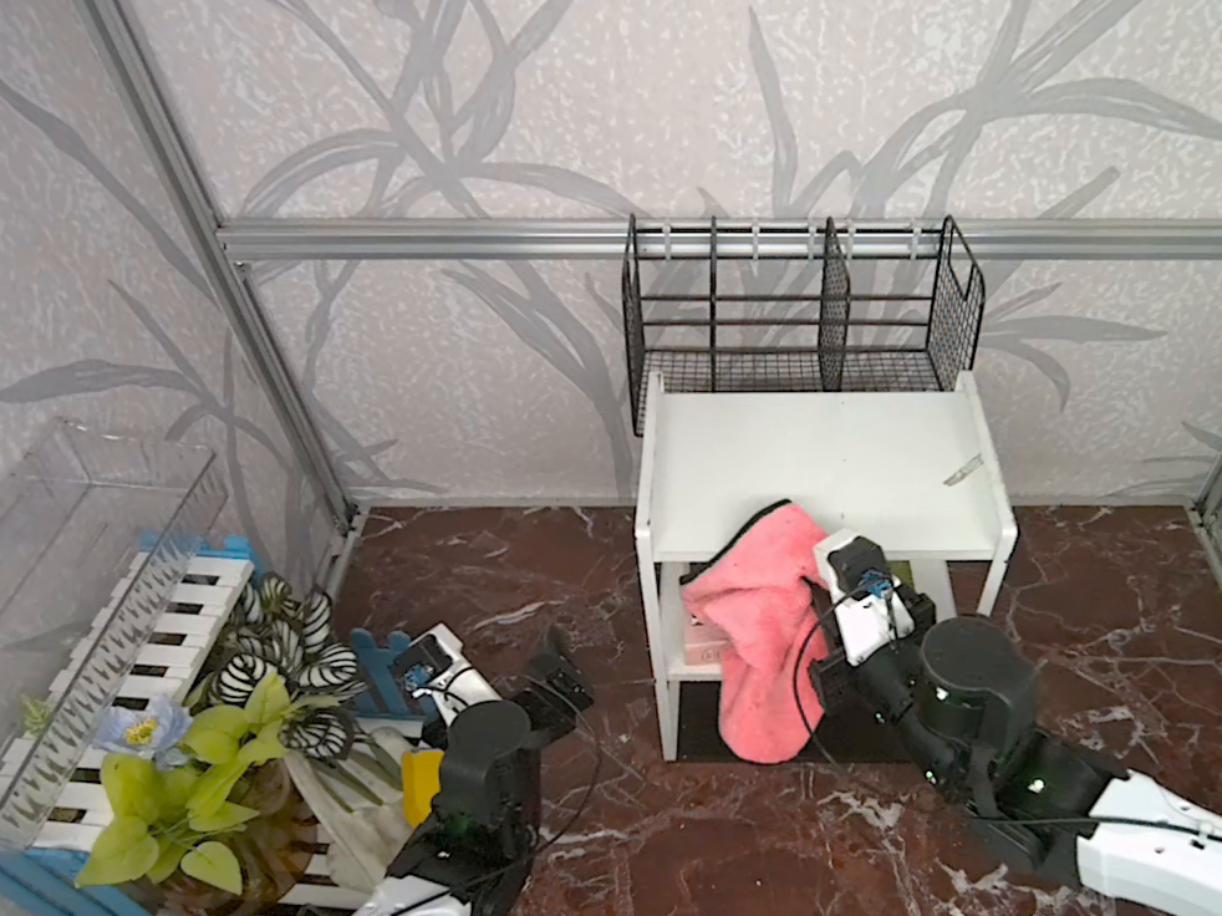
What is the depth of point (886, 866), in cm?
91.6
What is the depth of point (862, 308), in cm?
105.6
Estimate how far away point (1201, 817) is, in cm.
52.7
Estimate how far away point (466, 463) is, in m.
1.222
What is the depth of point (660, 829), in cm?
94.4
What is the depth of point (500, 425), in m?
1.180
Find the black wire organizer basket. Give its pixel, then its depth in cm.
(860, 299), 104.1 cm
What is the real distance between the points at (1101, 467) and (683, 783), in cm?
72.0
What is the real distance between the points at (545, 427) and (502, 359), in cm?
11.2
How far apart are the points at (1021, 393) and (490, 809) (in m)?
0.835
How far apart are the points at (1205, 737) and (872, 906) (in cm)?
42.8
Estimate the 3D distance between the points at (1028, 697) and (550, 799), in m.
0.584
